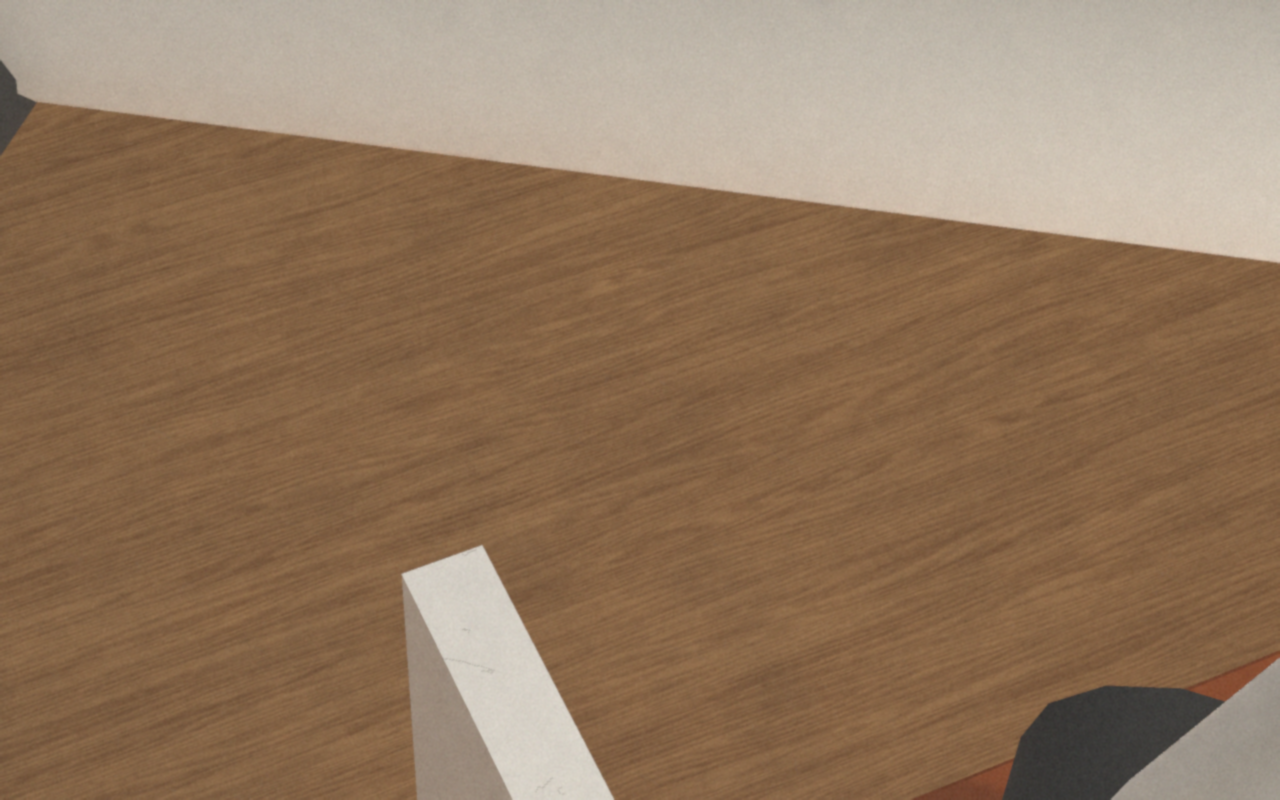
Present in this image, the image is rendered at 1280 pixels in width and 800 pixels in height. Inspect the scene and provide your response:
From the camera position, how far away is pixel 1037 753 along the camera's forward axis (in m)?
0.679

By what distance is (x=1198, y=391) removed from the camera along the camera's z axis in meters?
1.836

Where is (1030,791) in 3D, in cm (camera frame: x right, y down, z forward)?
(9.6, 9.6, 67.0)

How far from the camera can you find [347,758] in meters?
1.642

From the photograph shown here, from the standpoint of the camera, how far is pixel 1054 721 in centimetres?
68.2

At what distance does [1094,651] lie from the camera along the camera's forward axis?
5.593ft

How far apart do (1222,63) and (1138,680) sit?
4.299ft

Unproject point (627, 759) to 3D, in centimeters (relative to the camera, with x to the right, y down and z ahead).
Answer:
(-0.8, 21.7, 164.7)

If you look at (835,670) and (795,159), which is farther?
(835,670)

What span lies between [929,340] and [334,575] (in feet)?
1.439

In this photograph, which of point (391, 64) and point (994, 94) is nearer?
point (994, 94)

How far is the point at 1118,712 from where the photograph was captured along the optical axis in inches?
26.28

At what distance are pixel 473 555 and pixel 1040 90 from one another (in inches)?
9.36

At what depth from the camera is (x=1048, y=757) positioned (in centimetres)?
67.4

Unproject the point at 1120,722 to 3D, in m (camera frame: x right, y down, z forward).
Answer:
(0.117, 0.079, 0.665)

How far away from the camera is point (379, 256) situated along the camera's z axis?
1888mm

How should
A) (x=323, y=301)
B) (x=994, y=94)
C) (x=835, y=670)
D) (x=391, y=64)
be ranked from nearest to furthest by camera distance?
(x=994, y=94) < (x=391, y=64) < (x=835, y=670) < (x=323, y=301)

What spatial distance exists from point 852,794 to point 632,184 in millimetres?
509

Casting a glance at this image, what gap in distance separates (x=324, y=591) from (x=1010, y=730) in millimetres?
435

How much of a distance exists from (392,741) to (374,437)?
0.232 metres

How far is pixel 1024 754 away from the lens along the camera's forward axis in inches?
27.17

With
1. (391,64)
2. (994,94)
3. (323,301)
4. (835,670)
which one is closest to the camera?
(994,94)

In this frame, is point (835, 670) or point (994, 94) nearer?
point (994, 94)
